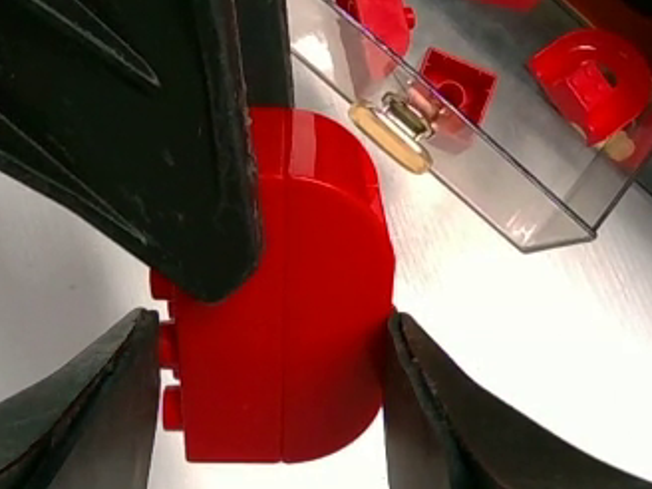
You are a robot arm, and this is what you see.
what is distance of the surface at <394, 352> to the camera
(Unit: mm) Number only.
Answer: 124
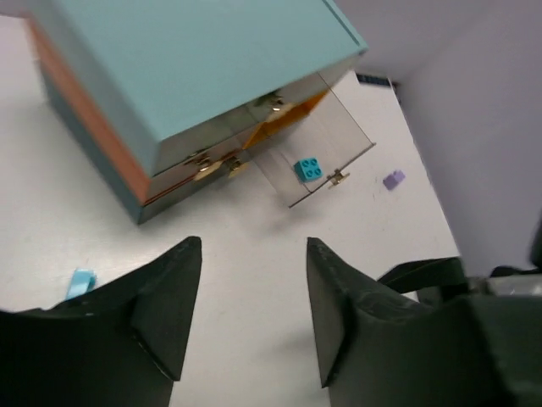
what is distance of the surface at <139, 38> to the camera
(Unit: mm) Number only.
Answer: 297
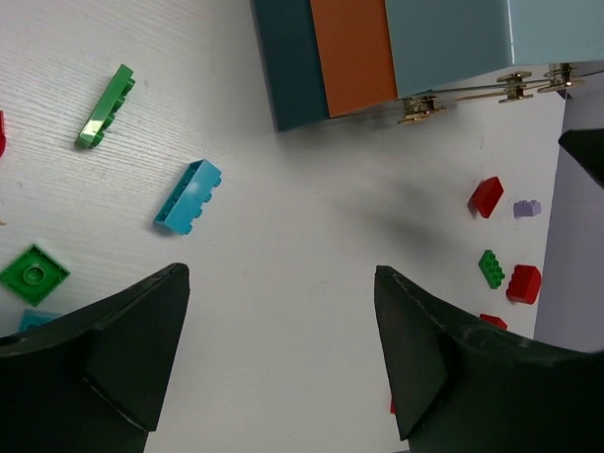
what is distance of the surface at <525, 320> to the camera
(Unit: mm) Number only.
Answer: 727
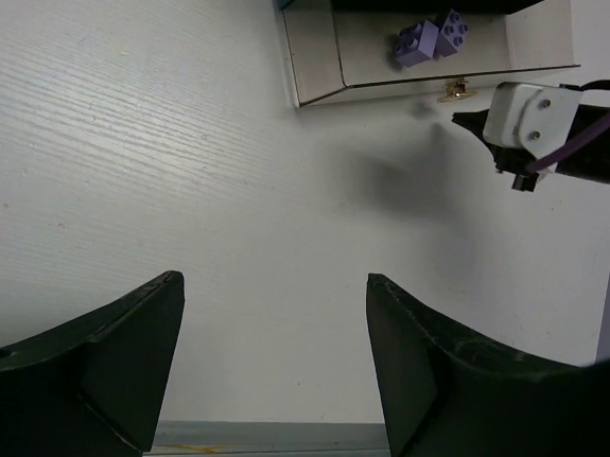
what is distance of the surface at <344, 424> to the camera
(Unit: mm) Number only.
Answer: 413
